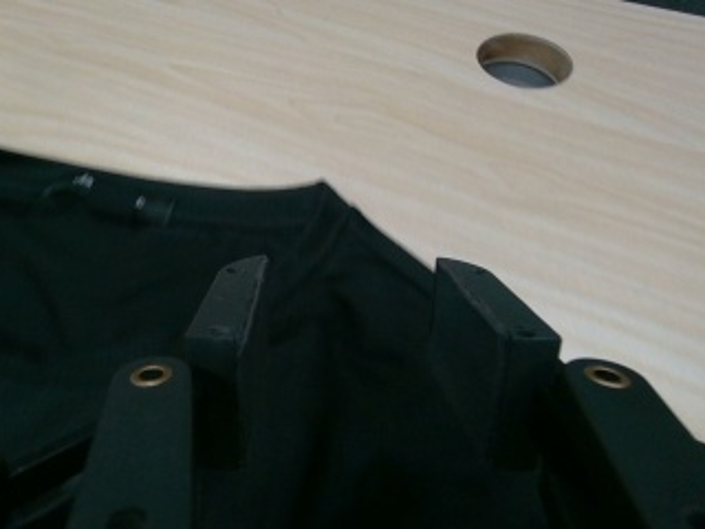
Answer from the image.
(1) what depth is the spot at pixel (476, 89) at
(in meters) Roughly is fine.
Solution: 0.25 meters
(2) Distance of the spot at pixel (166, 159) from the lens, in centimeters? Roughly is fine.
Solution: 21 centimeters
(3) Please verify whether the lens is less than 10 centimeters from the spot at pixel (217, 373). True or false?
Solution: True
